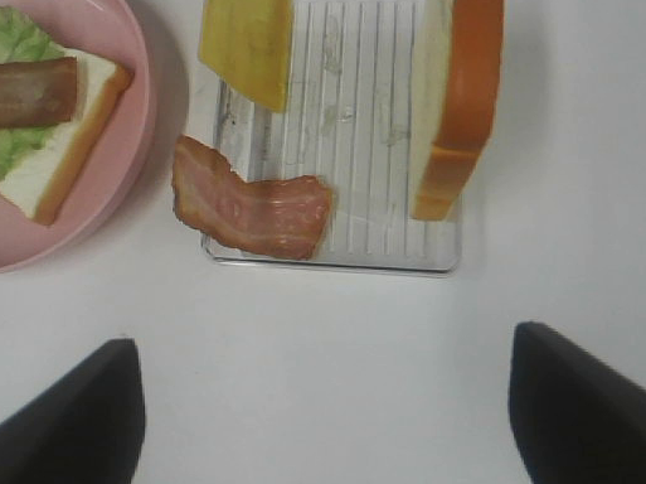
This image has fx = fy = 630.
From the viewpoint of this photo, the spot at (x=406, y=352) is 350 mm away.
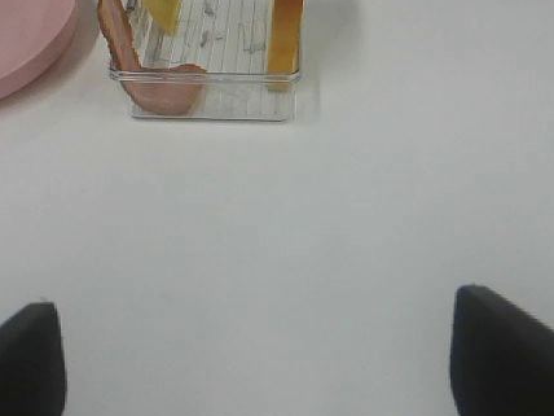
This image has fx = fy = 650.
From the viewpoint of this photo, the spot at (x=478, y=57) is 507 mm away.
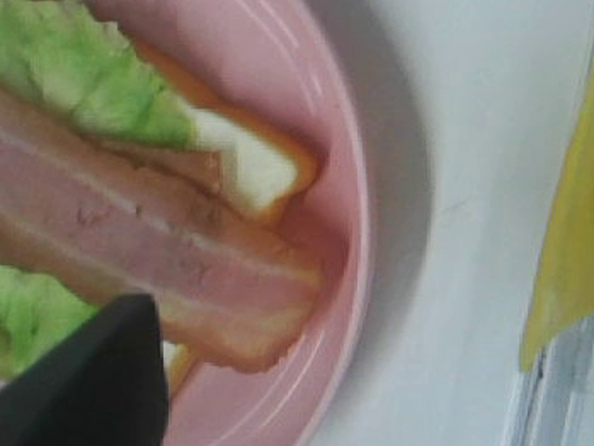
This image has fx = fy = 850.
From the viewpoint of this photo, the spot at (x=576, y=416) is 263 mm away.
